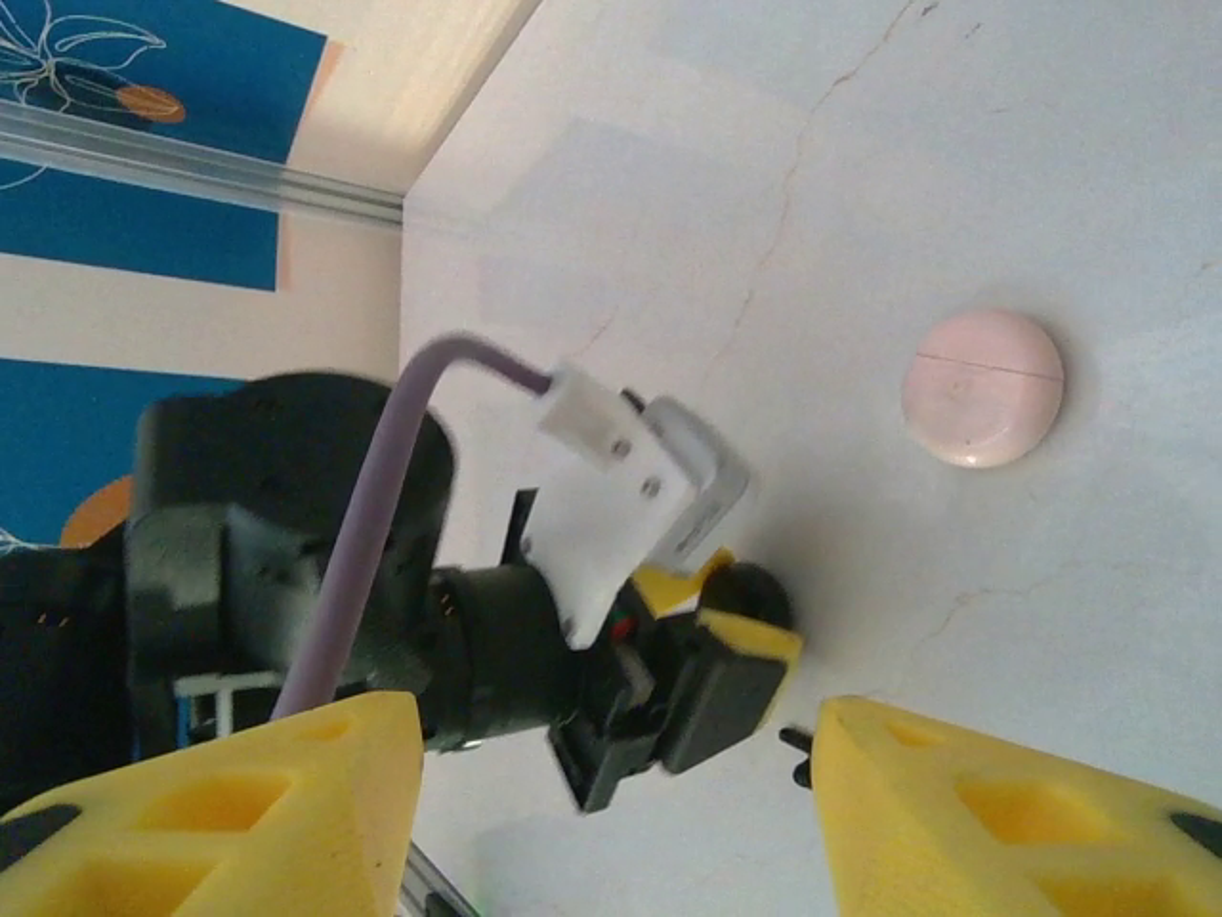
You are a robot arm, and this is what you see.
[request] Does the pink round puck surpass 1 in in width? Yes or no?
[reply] Yes
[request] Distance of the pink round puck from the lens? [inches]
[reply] 8.8 in
